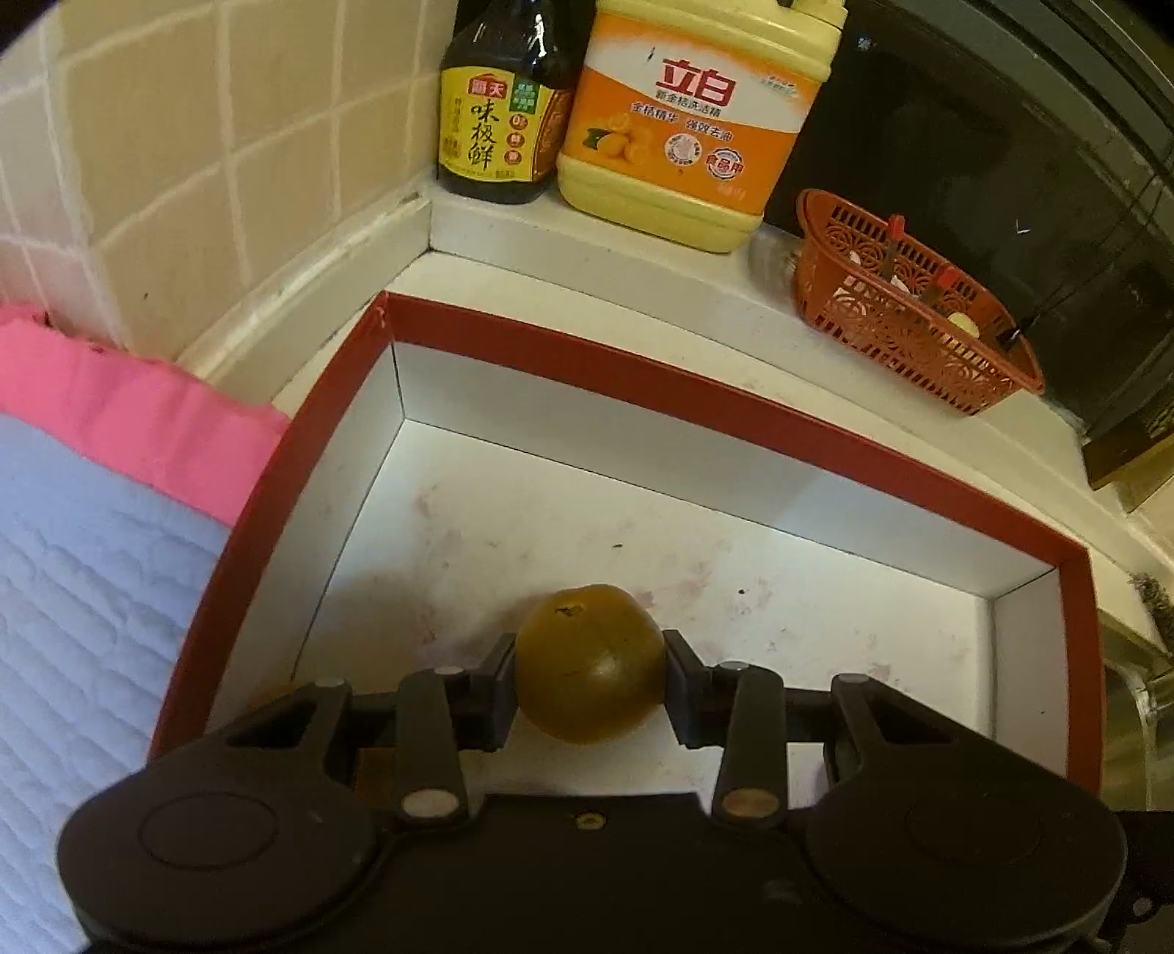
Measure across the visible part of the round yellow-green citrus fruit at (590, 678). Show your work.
True size ≈ 4.1 cm
Opposite edges: (590, 585), (590, 744)
Apparent size = 744 − 585 = 159 px
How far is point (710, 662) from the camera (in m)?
0.188
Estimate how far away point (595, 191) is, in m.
0.320
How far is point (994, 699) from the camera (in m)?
0.198
